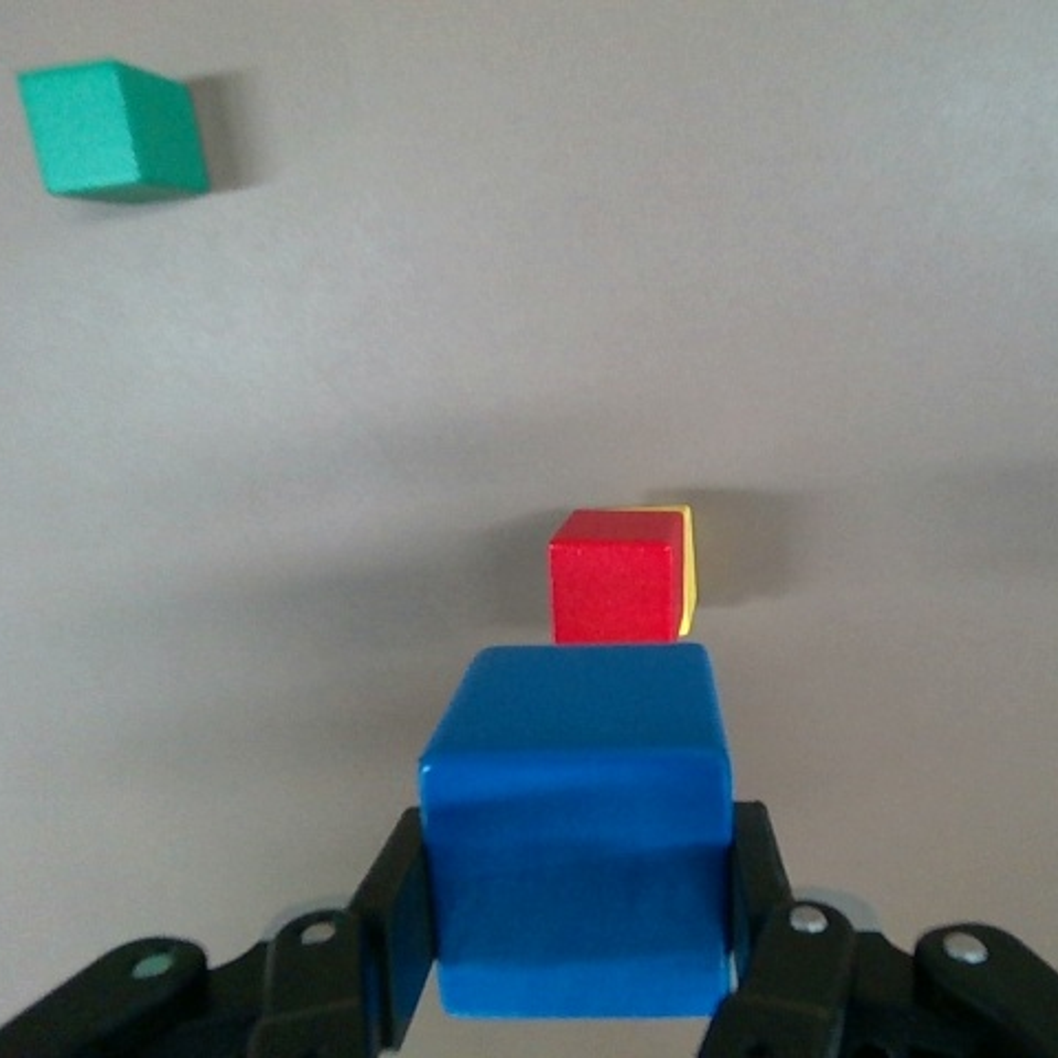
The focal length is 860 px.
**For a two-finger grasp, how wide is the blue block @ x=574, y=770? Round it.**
0.05 m

